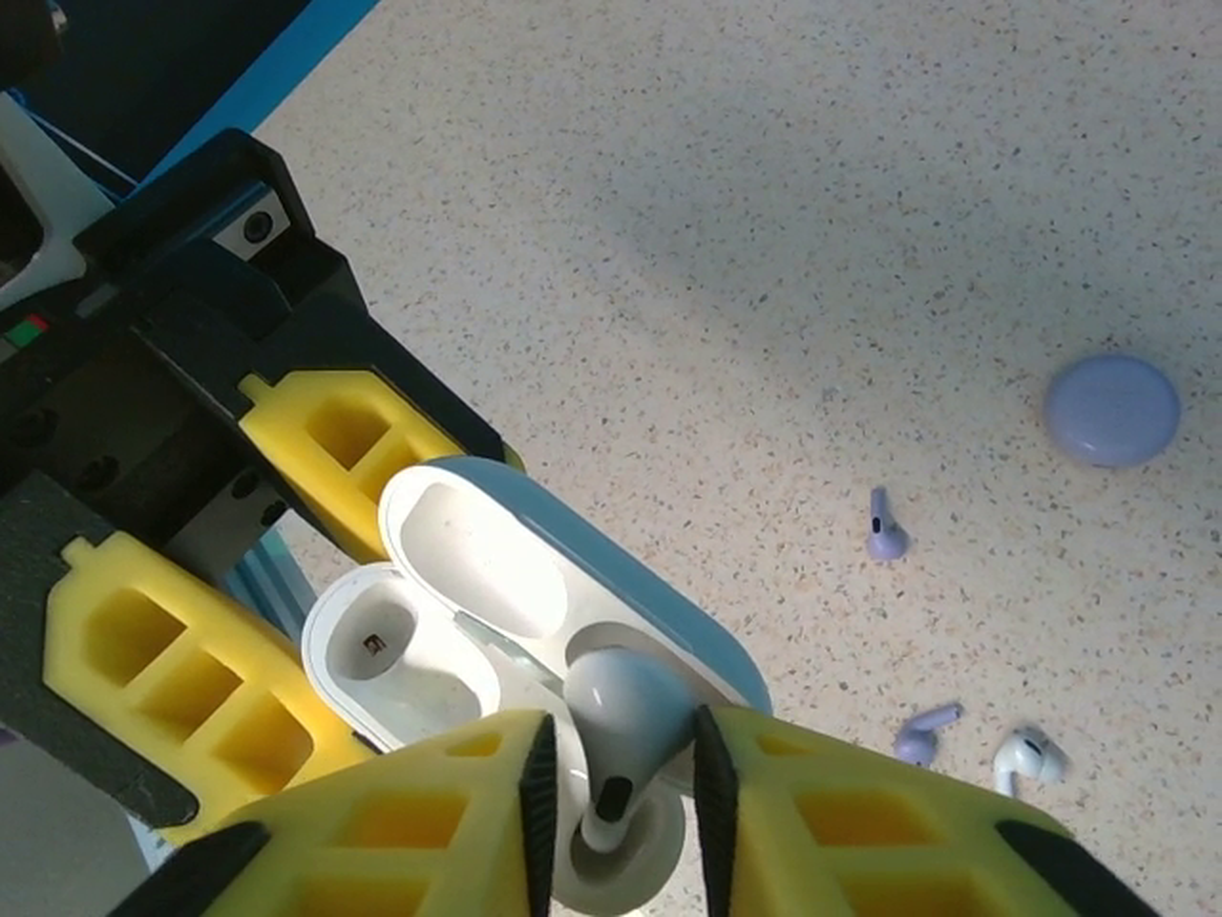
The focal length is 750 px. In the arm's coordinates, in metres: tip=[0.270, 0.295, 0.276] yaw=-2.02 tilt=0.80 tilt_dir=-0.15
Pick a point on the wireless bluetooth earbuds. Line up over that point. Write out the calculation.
Wireless bluetooth earbuds: pixel (627, 717)
Where the gripper would land: (624, 743)
Offset right in the picture ≈ 0.002 m
Offset up in the picture ≈ 0.003 m
Picture right, in the arm's axes = (cos(yaw), sin(yaw)) = (cos(-2.02), sin(-2.02)) = (-0.434, -0.901)
Picture up, in the arm's axes = (-sin(yaw), cos(yaw)) = (0.901, -0.434)
Move = offset right · picture right + offset up · picture up = 0.002 · (-0.434, -0.901) + 0.003 · (0.901, -0.434) = (0.002, -0.003) m
New position = tip + move = (0.270, 0.295) + (0.002, -0.003) = (0.272, 0.292) m
Length of the move = √(0.002² + (-0.003)²) = 0.004 m
Lined up before the move (within 0.02 m)? 0.004 < 0.02, so yes
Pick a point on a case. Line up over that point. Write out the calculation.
Case: pixel (382, 650)
Where the gripper would land: (624, 743)
Offset right in the picture ≈ -0.036 m
Offset up in the picture ≈ 0.012 m
Picture right, in the arm's axes = (cos(yaw), sin(yaw)) = (cos(-2.02), sin(-2.02)) = (-0.434, -0.901)
Picture up, in the arm's axes = (-sin(yaw), cos(yaw)) = (0.901, -0.434)
Move = offset right · picture right + offset up · picture up = -0.036 · (-0.434, -0.901) + 0.012 · (0.901, -0.434) = (0.026, 0.027) m
New position = tip + move = (0.270, 0.295) + (0.026, 0.027) = (0.296, 0.322) m
Length of the move = √(0.026² + 0.027²) = 0.037 m
Lined up before the move (within 0.02 m)? 0.037 ≥ 0.02, so no
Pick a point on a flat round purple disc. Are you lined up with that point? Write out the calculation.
Flat round purple disc: pixel (1112, 409)
Where the gripper would land: (624, 743)
Offset right in the picture ≈ 0.139 m
Offset up in the picture ≈ 0.116 m
Picture right, in the arm's axes = (cos(yaw), sin(yaw)) = (cos(-2.02), sin(-2.02)) = (-0.434, -0.901)
Picture up, in the arm's axes = (-sin(yaw), cos(yaw)) = (0.901, -0.434)
Move = offset right · picture right + offset up · picture up = 0.139 · (-0.434, -0.901) + 0.116 · (0.901, -0.434) = (0.044, -0.176) m
New position = tip + move = (0.270, 0.295) + (0.044, -0.176) = (0.314, 0.119) m
Length of the move = √(0.044² + (-0.176)²) = 0.181 m
Lined up (within 0.02 m)? 0.181 ≥ 0.02, so no
